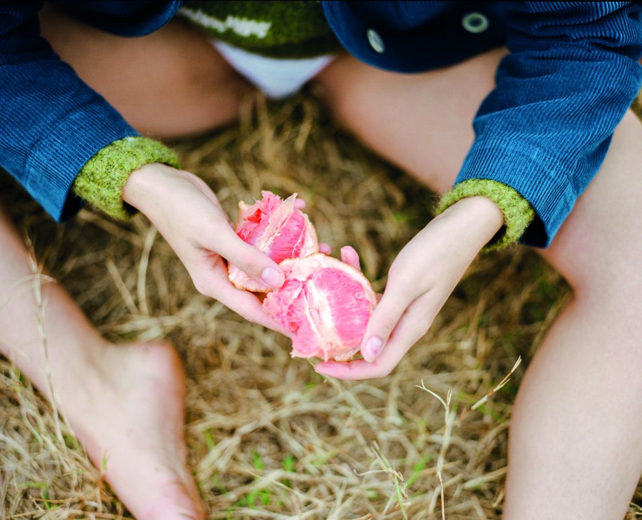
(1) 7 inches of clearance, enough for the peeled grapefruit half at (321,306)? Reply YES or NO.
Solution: YES
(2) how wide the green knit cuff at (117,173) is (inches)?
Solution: 3.1
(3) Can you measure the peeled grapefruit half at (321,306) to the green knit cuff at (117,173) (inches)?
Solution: 8.0
